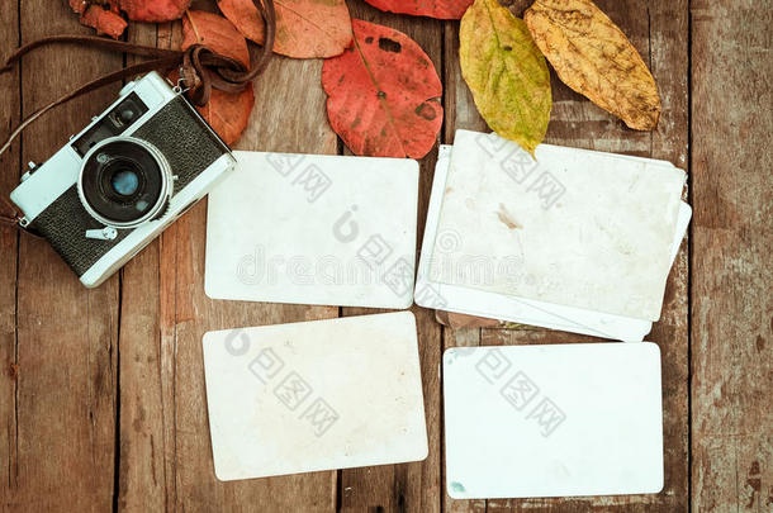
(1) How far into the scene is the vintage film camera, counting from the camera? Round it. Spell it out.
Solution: Twenty inches.
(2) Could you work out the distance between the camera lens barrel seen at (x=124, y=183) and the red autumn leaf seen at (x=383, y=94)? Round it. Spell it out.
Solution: Six inches.
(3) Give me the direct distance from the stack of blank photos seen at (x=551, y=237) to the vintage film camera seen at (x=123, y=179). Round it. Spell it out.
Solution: Ten inches.
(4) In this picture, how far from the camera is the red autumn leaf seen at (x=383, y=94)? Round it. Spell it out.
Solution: Twenty-one inches.
